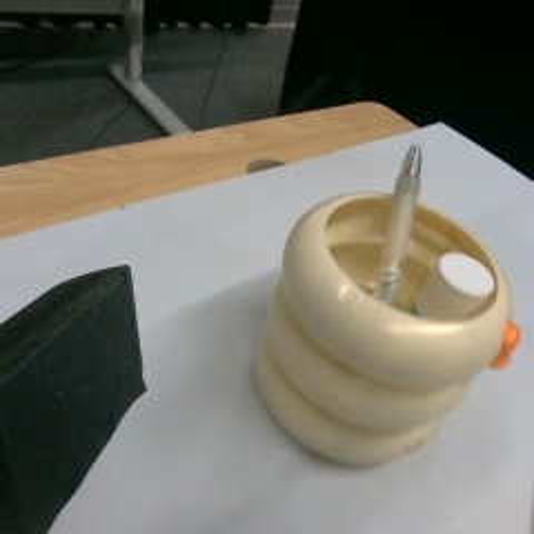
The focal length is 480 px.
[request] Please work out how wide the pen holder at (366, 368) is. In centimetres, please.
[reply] Around 13 centimetres.
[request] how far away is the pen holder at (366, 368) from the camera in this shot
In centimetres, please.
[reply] Around 18 centimetres.
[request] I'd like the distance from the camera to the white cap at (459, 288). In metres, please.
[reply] Around 0.20 metres.
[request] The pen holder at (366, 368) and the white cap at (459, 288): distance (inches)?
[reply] Around 2 inches.
